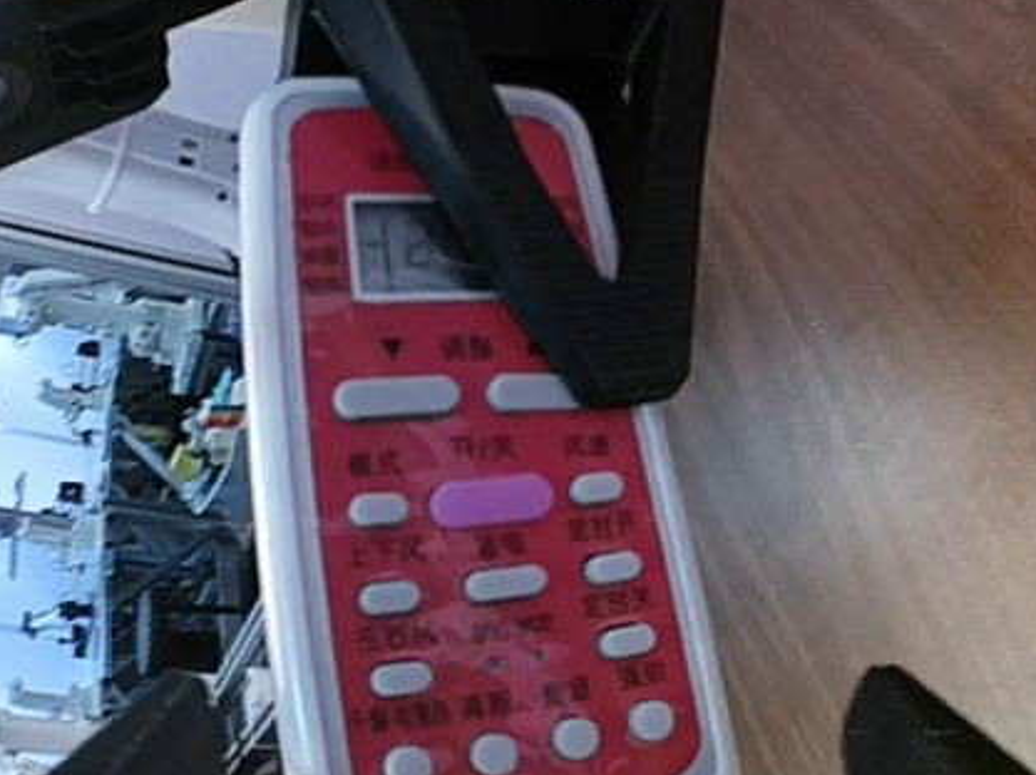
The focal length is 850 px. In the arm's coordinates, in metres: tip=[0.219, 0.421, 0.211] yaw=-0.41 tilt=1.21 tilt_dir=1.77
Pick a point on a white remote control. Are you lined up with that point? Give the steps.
White remote control: at (500, 699)
Spot straight below the gripper: (534, 729)
Offset right in the image ≈ 0.006 m (measured in the arm's xy plane; from this camera angle, the point appears left of the landing spot)
Offset up in the image ≈ 0.004 m
Image right, in the arm's axes = (cos(yaw), sin(yaw)) = (cos(-0.41), sin(-0.41)) = (0.917, -0.399)
Image up, in the arm's axes = (-sin(yaw), cos(yaw)) = (0.399, 0.917)
Move = offset right × image right + offset up × image up = 0.006 × (0.917, -0.399) + 0.004 × (0.399, 0.917) = (0.007, 0.001) m
New position = tip + move = (0.219, 0.421) + (0.007, 0.001) = (0.226, 0.422) m
Length of the move = √(0.007² + 0.001²) = 0.007 m
Lined up (within 0.02 m)? 0.007 < 0.02, so yes
